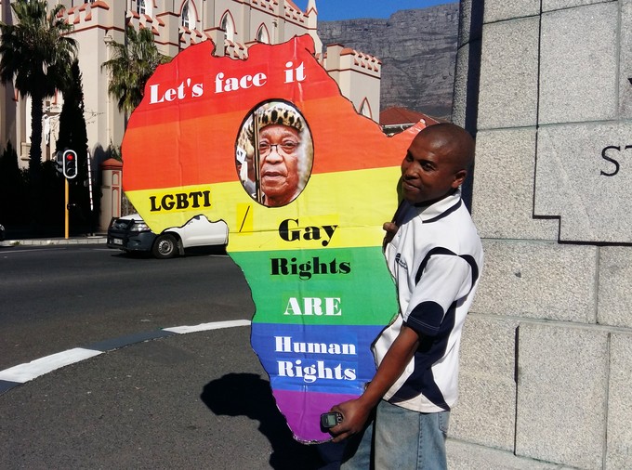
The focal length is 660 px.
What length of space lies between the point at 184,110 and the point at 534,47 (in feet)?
5.76

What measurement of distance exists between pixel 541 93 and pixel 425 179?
1.46m

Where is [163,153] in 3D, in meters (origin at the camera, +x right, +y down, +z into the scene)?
(-0.67, -0.36, 2.92)

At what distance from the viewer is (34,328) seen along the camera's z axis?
7.66m

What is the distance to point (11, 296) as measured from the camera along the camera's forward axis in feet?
31.9

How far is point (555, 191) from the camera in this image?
319 cm

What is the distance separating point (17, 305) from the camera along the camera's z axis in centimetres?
910

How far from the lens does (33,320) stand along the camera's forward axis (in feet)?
26.5

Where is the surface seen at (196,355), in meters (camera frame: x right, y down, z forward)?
(-1.17, 1.18, 6.51)

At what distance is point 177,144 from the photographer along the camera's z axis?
2883mm

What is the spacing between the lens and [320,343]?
102 inches

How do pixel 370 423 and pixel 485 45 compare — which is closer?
pixel 370 423

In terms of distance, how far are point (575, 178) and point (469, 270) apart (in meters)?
1.37

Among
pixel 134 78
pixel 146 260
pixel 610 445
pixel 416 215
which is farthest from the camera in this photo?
pixel 134 78

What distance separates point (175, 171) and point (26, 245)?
2120cm

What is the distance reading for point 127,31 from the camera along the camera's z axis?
32000 mm

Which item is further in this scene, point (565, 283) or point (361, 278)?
point (565, 283)

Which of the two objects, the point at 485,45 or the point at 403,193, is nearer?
the point at 403,193

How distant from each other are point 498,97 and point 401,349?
1.82 meters

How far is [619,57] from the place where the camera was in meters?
3.11

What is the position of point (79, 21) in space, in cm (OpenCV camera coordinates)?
(-1152, -1038, 3228)

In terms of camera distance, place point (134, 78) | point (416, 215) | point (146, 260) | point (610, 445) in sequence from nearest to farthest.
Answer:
point (416, 215) → point (610, 445) → point (146, 260) → point (134, 78)

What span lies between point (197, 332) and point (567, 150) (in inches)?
210
